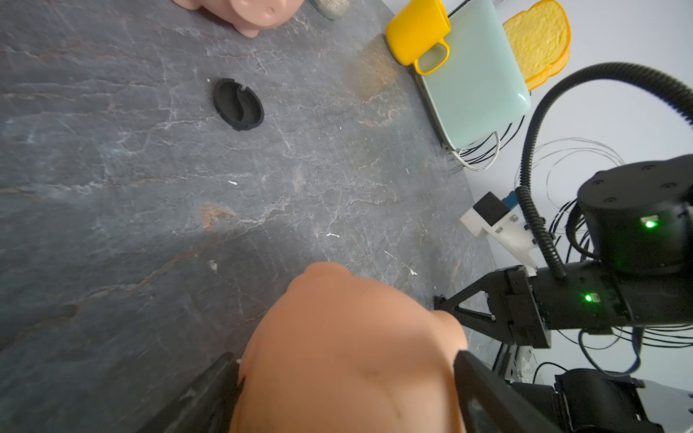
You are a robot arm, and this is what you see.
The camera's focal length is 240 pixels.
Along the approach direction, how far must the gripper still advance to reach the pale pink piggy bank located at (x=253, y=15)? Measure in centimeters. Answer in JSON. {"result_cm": 13.8}
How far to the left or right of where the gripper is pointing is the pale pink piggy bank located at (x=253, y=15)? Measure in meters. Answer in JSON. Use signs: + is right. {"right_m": -0.060}
